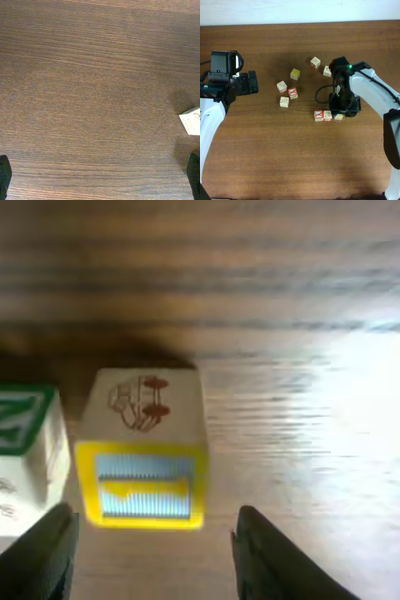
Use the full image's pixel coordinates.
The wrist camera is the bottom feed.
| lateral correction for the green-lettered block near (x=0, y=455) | left |
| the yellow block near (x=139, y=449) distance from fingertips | 2.2 centimetres |
